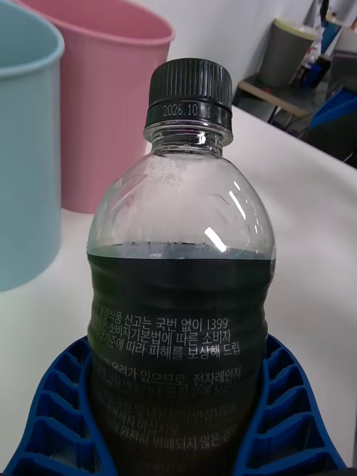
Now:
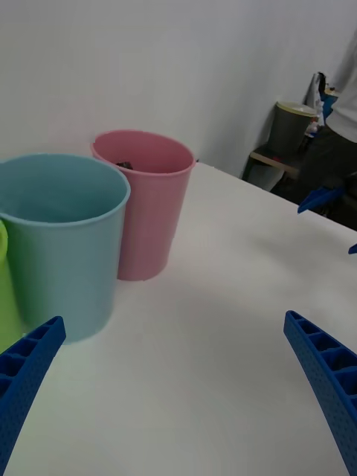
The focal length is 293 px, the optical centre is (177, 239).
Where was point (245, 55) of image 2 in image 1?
out of view
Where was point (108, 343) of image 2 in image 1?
[50, 292]
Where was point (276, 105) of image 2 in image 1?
[273, 23]
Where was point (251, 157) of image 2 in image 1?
[239, 87]
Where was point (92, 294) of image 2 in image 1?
[13, 222]
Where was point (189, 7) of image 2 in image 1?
out of view
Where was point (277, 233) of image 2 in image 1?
[270, 166]
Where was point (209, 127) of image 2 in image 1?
[194, 33]
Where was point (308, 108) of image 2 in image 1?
[309, 30]
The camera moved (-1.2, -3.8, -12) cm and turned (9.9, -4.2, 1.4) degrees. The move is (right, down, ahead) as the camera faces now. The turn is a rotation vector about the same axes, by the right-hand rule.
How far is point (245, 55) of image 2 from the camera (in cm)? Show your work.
Match in image 1: out of view, so can't triangulate
Depth by eye: about 93.5 cm
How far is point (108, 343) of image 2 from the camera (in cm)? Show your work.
Match in image 1: (50, 292)
Lens distortion: small
Corrected for the turn = (50, 292) rotated by (-9.9, 4.2, -1.4) degrees = (71, 347)
Disparity in x = 71 - 108 = -37 px
Pixels from centre = 71 - 177 = -106 px
Depth = (focal length * move right - pixels from centre * move ahead) / disparity = (293 * (-1.2) - (-106) * (-12)) / (-37) = (-351.6 - 1272) / (-37) = -1623.6 / (-37) = 43.9 cm
